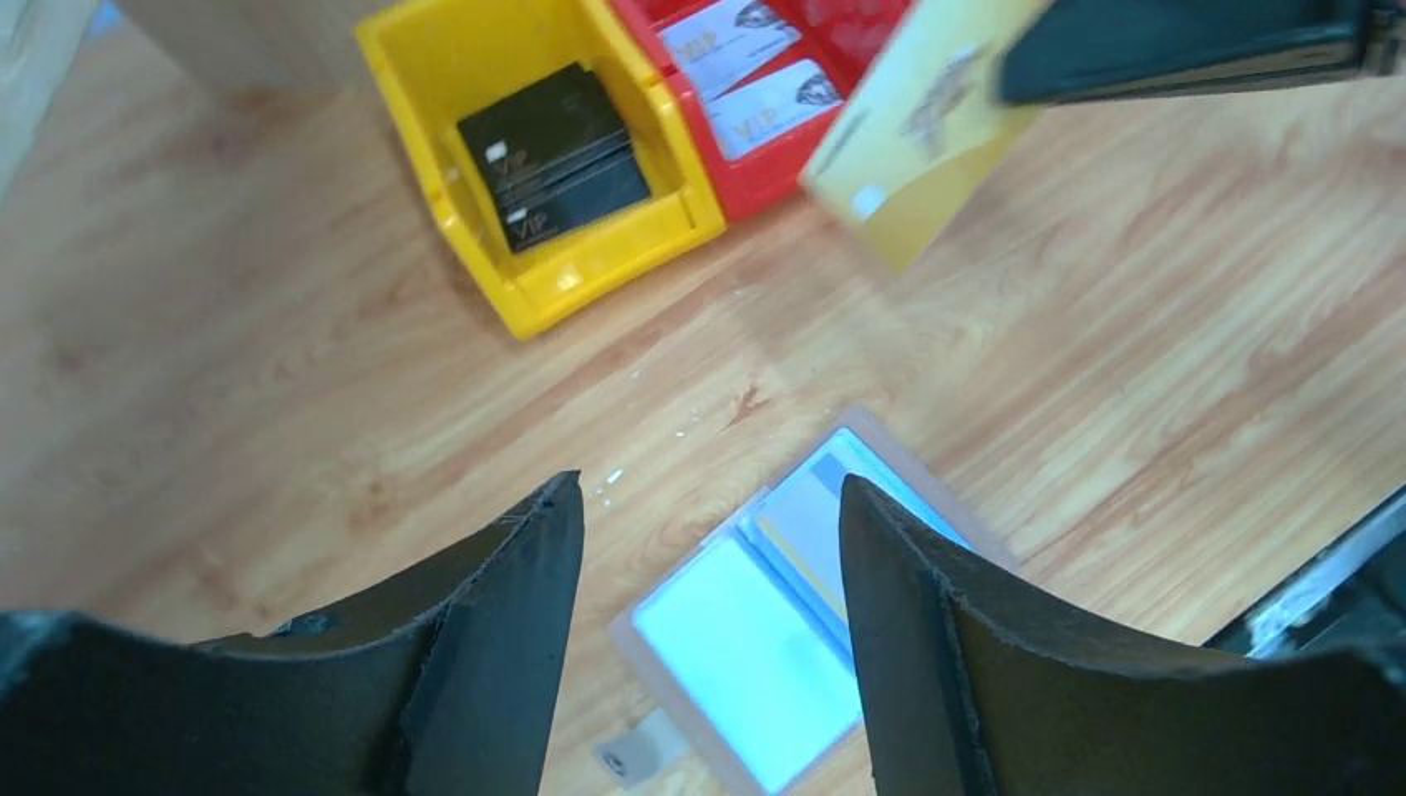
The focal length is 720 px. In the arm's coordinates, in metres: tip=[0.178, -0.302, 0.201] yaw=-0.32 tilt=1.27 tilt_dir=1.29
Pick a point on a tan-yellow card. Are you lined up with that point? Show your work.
Tan-yellow card: pixel (924, 131)
Where the gripper would land if lowered vertically: (753, 594)
Gap right in the image ≈ 0.061 m
Gap up in the image ≈ 0.121 m
Image right, in the arm's axes = (cos(yaw), sin(yaw)) = (cos(-0.32), sin(-0.32)) = (0.949, -0.315)
Image up, in the arm's axes = (-sin(yaw), cos(yaw)) = (0.315, 0.949)
Move = gap right * image right + gap up * image up = 0.061 * (0.949, -0.315) + 0.121 * (0.315, 0.949) = (0.096, 0.096) m
Goal = tip + move = (0.178, -0.302) + (0.096, 0.096) = (0.274, -0.206) m
Distance to move = sqrt(0.096^2 + 0.096^2) = 0.136 m
Lined up (within 0.02 m)? 0.136 >= 0.02, so no
